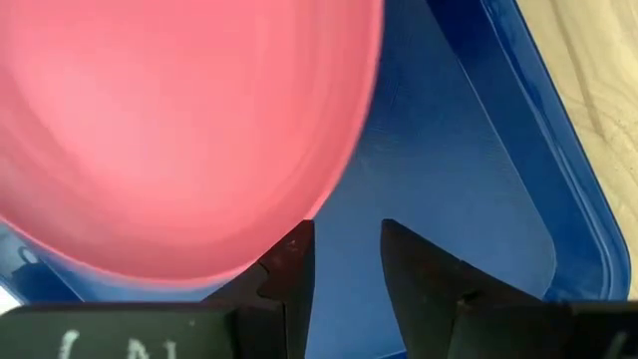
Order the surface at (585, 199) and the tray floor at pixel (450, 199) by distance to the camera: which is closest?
The surface at (585, 199)
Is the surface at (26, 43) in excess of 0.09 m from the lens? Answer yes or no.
Yes
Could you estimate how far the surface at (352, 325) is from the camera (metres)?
0.194 m
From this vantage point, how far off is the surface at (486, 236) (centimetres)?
15.4 cm
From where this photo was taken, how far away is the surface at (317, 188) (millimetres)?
137 mm
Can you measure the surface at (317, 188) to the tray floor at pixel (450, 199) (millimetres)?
64 mm
